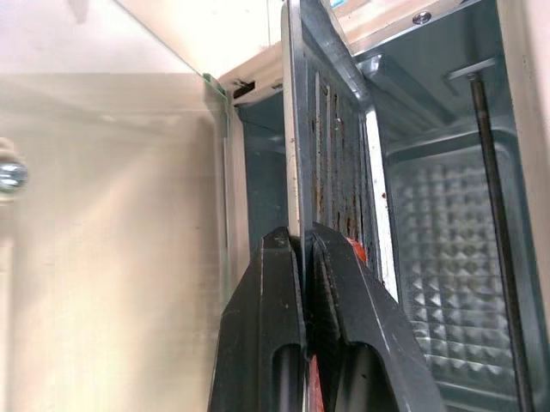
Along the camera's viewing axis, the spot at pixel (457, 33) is 16.0 centimeters out.
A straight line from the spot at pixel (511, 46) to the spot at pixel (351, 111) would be 7.1 centimeters long.
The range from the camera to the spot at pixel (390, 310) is 6.3 centimeters.
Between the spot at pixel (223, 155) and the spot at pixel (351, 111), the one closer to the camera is the spot at pixel (351, 111).
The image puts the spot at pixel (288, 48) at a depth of 9.1 centimeters.
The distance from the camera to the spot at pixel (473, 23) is 15.5 centimeters.
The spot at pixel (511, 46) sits 14.1 centimeters from the camera.
